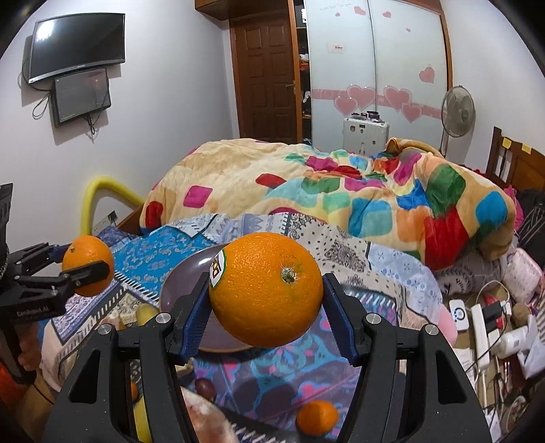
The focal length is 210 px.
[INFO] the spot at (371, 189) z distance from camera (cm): 55.5
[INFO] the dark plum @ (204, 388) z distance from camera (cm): 15.3
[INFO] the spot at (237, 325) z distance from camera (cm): 8.5
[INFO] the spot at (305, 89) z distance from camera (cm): 166.7
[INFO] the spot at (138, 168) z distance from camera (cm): 130.8
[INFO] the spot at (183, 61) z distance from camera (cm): 143.2
